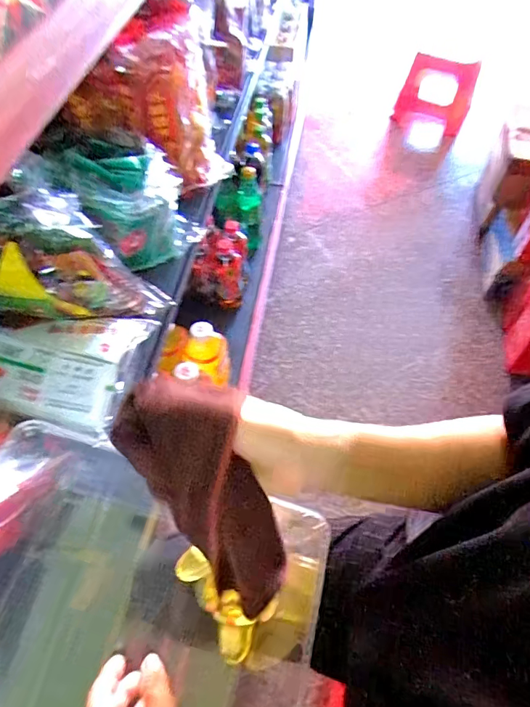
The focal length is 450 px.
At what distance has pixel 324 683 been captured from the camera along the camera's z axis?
19.39 inches

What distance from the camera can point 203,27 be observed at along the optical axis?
2.228 ft

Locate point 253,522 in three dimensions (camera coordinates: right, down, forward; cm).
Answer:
(-0.8, 12.6, 33.4)

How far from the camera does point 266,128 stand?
56.42 inches

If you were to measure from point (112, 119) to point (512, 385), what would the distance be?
1.155 metres

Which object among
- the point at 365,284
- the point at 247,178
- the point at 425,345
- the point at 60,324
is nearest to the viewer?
the point at 60,324

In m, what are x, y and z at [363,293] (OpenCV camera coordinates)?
(0.315, -0.192, 1.442)

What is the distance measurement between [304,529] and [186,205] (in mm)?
630

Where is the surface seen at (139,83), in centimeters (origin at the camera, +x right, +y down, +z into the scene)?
(-17.8, -38.2, 63.6)

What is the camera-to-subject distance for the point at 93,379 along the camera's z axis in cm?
54.7

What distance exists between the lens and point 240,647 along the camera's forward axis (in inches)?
17.98

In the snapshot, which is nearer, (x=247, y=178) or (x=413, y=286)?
(x=247, y=178)

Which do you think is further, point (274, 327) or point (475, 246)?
point (475, 246)

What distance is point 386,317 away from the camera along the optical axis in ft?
4.499

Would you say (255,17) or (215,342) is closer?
(215,342)

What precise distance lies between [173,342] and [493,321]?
3.208ft

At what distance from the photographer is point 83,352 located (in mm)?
553

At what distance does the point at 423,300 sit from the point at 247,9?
920 millimetres

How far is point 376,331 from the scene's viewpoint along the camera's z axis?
1339 millimetres

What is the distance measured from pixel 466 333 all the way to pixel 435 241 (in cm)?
35.3

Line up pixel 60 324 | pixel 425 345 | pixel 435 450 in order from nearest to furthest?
pixel 435 450, pixel 60 324, pixel 425 345

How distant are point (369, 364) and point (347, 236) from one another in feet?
1.741

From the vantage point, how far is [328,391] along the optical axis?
4.030 feet
